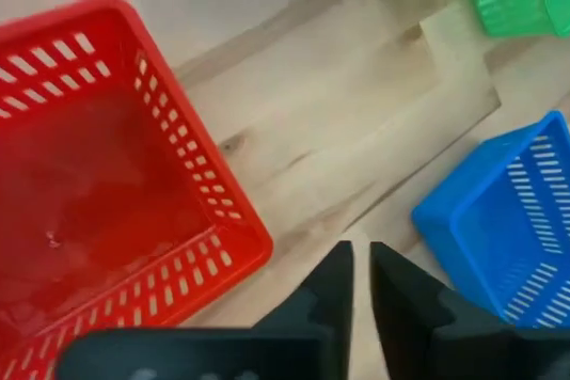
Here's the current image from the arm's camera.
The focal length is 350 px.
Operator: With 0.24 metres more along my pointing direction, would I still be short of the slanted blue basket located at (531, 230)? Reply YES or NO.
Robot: NO
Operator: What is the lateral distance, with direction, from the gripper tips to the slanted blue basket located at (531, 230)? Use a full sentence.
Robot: The TCP must translate sideways to align with the slanted blue basket located at (531, 230), by 0.165 metres to the right.
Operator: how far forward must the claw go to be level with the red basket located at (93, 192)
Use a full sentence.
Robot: For the fingertips to be even with the red basket located at (93, 192), the arm must advance 0.062 metres.
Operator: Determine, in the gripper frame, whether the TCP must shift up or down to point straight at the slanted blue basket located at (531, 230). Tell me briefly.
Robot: You'd move down.
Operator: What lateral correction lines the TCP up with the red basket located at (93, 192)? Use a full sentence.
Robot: The arm's lateral step to align the jaws with the red basket located at (93, 192) is 0.127 metres to the left.
